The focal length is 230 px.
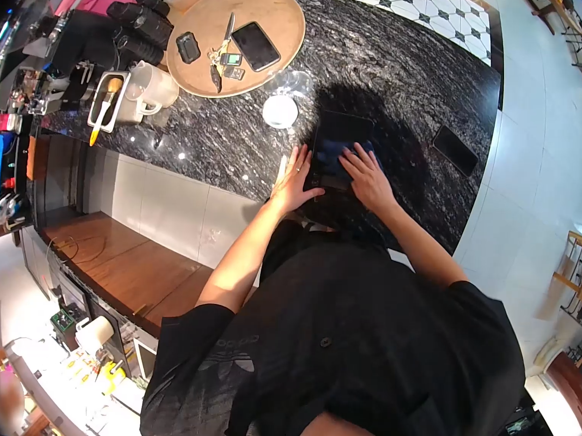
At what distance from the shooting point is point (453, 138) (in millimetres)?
868

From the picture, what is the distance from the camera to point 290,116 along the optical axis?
497 mm

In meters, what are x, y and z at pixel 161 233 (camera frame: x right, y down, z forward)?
(-1.046, 0.125, 1.665)

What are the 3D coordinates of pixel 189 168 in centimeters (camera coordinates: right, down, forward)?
(-28.4, -13.9, 59.8)

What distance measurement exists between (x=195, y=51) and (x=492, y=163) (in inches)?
73.79

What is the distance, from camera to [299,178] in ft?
1.737

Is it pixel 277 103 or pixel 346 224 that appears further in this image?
pixel 346 224

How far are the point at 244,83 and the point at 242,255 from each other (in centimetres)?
43.0

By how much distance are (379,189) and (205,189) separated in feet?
4.365

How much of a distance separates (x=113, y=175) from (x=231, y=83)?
5.981 feet

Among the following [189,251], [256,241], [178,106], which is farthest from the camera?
[189,251]

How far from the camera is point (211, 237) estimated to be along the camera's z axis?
1609 millimetres

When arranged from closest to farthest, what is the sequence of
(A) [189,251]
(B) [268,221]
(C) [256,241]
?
(C) [256,241] < (B) [268,221] < (A) [189,251]

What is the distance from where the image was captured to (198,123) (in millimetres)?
566

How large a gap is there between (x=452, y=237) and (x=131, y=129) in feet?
3.436

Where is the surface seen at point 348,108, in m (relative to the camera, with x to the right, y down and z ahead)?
(0.138, -0.267, 0.509)

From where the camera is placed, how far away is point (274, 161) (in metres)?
0.565

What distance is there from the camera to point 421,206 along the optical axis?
538 millimetres

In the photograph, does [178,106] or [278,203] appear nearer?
[278,203]

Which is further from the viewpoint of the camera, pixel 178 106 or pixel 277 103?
pixel 178 106

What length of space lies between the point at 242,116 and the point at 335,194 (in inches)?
12.81

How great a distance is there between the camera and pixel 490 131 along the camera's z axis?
0.462 m

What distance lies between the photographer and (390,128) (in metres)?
0.510
